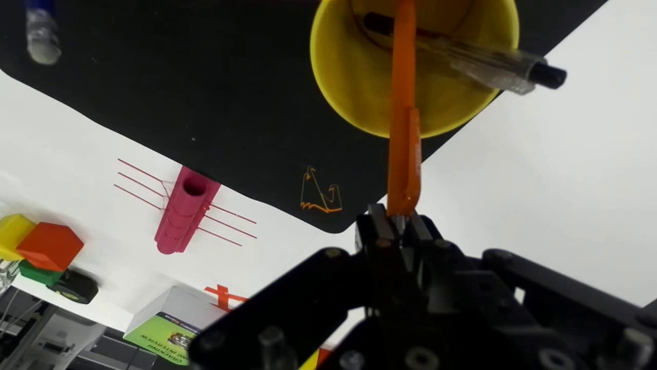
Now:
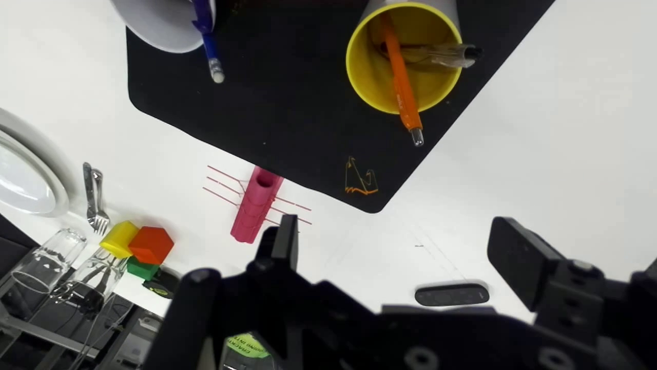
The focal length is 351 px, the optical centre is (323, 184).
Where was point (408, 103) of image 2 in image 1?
[410, 129]
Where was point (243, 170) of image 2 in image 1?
[167, 169]
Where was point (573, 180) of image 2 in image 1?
[583, 220]
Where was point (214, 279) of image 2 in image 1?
on the gripper
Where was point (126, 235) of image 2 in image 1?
[16, 233]
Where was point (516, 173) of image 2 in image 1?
[516, 206]
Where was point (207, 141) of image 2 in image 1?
[112, 128]
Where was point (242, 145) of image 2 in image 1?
[162, 139]
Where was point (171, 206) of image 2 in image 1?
[75, 202]
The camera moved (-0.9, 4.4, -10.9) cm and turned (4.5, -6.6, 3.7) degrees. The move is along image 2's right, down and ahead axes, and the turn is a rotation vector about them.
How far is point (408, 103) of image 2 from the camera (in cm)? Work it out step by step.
Same point in image 1: (410, 129)
Lens distortion: small
Without the rotation = (410, 129) rotated by (-4.5, 6.6, -3.7) degrees = (450, 149)
Disparity in y = 149 - 103 = 46 px
Pixels from centre = 149 - 184 = -35 px
Depth = (focal length × move down - pixels from centre × move ahead) / disparity = (351 × 4.4 - (-35) × (-10.9)) / 46 = (1544.4 - 381.5) / 46 = 1162.9 / 46 = 25.3 cm
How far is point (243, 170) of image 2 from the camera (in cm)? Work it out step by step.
Same point in image 1: (167, 169)
Lens distortion: small
Without the rotation = (167, 169) rotated by (-4.5, 6.6, -3.7) degrees = (213, 205)
Disparity in y = 205 - 170 = 35 px
Pixels from centre = 205 - 184 = 21 px
Depth = (focal length × move down - pixels from centre × move ahead) / disparity = (351 × 4.4 - 21 × (-10.9)) / 35 = (1544.4 - (-228.9)) / 35 = 1773.3 / 35 = 50.7 cm
